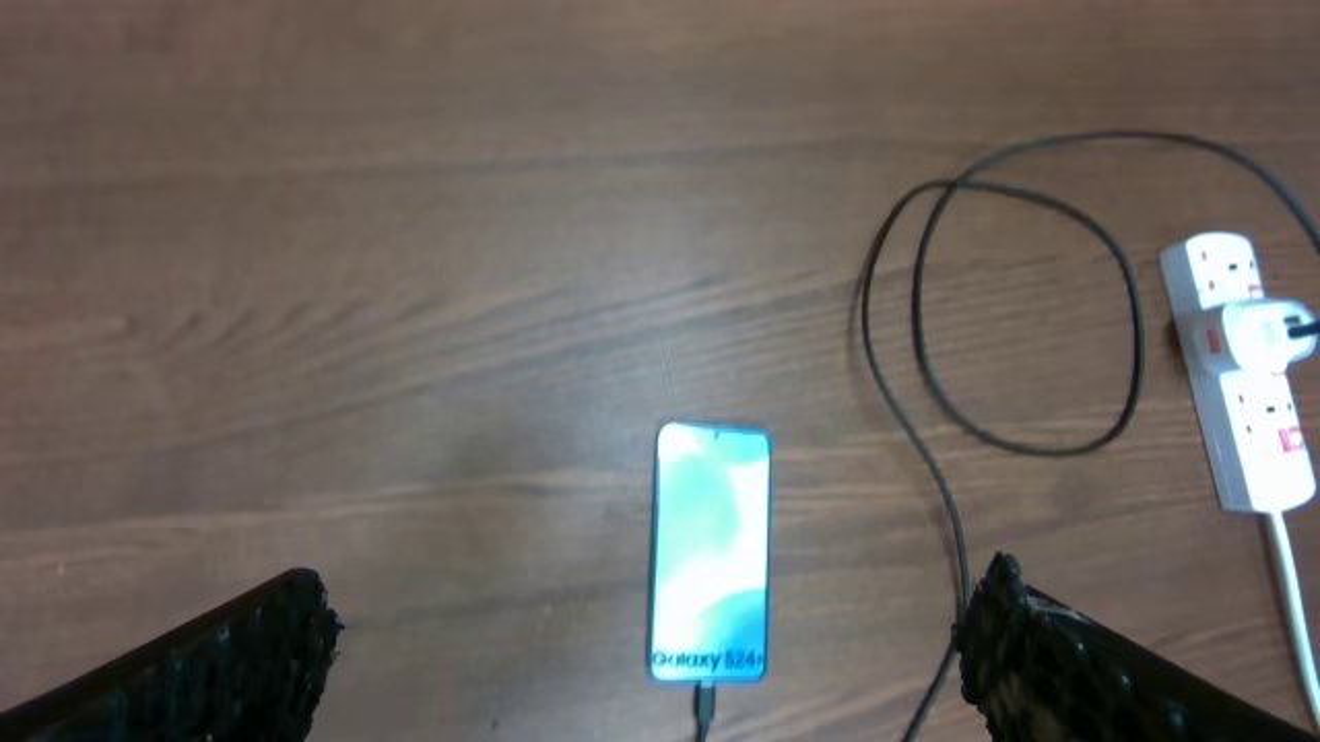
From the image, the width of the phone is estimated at 7.5 centimetres.
